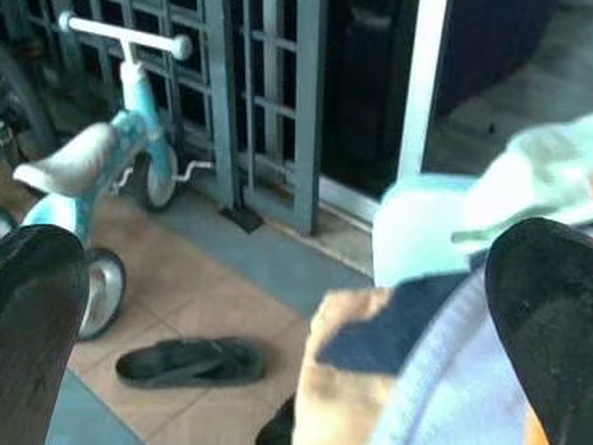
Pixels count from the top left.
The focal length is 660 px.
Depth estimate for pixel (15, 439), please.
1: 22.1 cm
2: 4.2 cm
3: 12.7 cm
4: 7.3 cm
4: 7.3 cm
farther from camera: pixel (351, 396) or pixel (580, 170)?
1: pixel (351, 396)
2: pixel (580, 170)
2: pixel (580, 170)
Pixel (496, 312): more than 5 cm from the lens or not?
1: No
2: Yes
2: Yes
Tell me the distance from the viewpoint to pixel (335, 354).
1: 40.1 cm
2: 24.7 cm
2: 24.7 cm
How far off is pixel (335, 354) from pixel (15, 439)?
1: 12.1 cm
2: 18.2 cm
2: 18.2 cm
